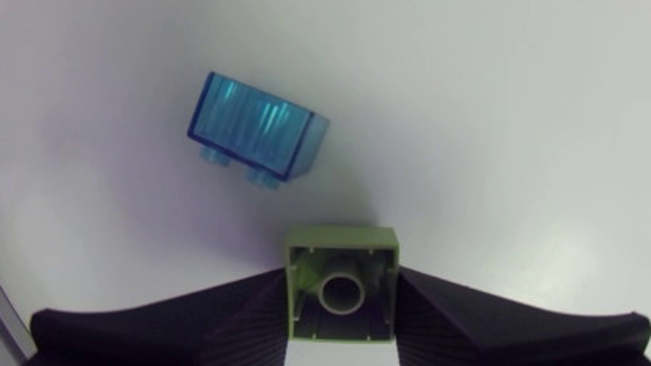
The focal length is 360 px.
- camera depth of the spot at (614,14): 10cm
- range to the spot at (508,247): 11cm
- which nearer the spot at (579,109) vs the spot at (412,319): The spot at (412,319)
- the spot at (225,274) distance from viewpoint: 13cm
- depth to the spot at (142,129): 13cm
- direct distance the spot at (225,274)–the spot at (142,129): 6cm
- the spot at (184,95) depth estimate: 12cm
